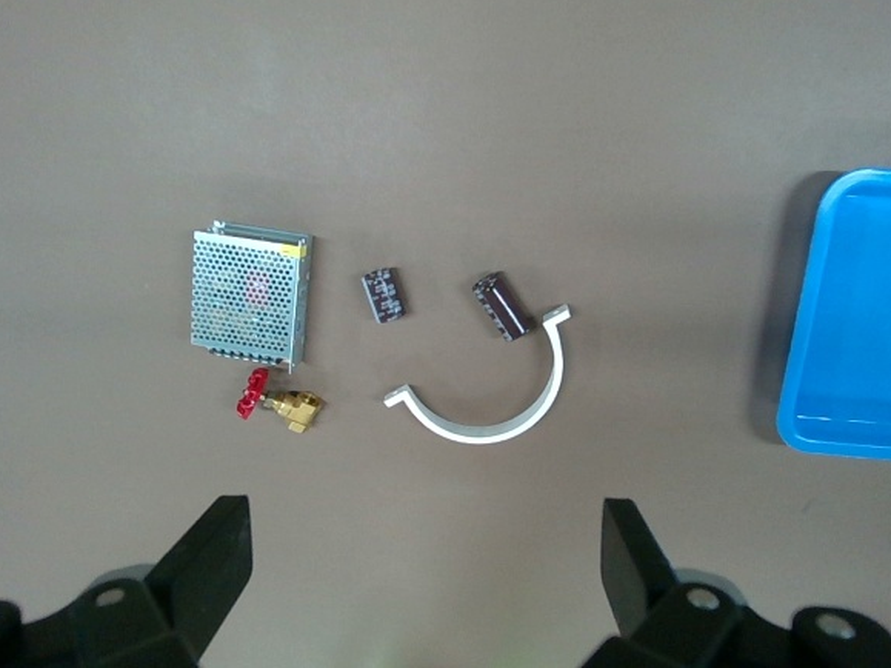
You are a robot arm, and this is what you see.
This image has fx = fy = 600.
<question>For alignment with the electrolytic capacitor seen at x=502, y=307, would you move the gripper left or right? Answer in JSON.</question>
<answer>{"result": "right"}</answer>
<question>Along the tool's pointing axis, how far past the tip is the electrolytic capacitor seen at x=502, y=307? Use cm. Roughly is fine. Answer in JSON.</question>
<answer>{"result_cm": 39}</answer>
